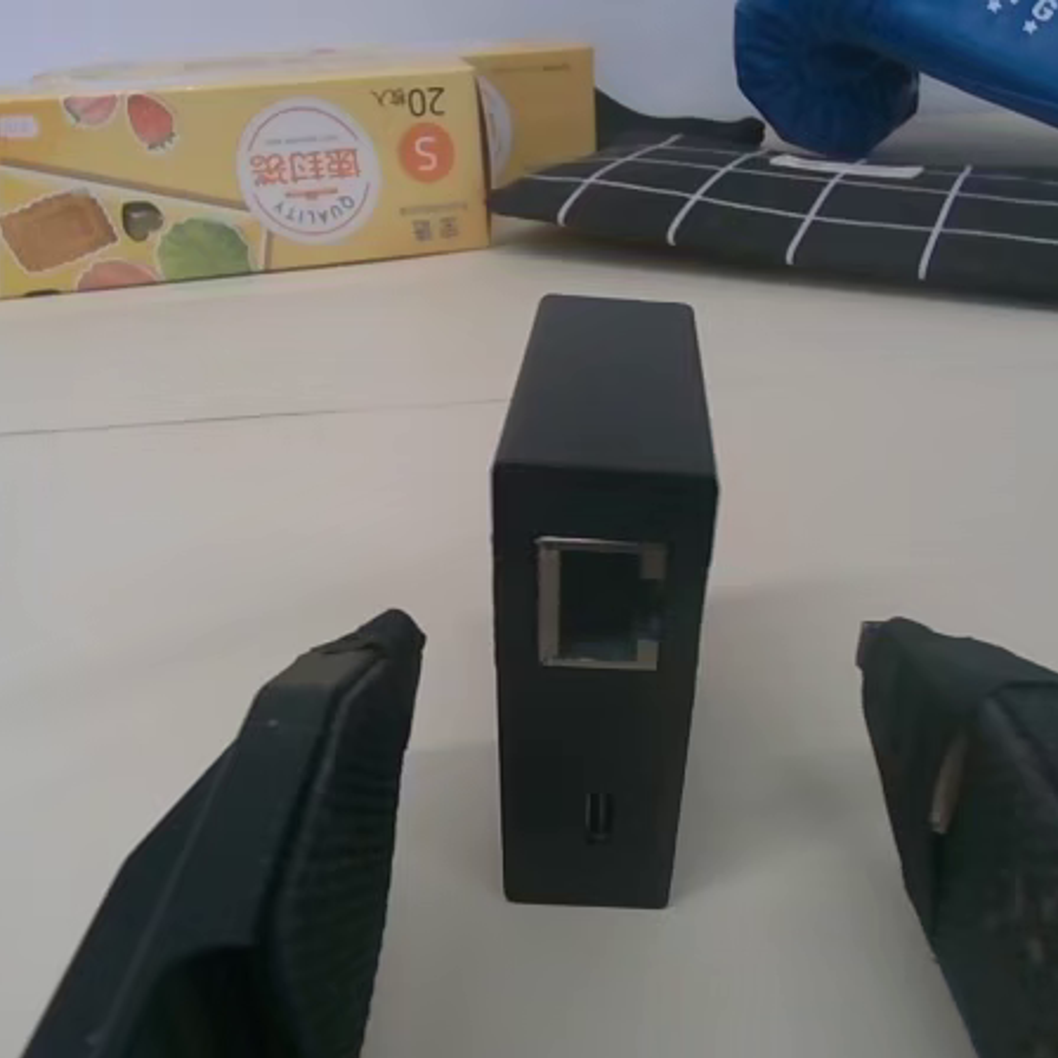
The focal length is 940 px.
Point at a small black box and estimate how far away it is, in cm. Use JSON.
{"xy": [601, 601], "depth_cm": 8.8}
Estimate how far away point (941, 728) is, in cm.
8.2
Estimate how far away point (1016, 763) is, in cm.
6.8
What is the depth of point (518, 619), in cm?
9.0
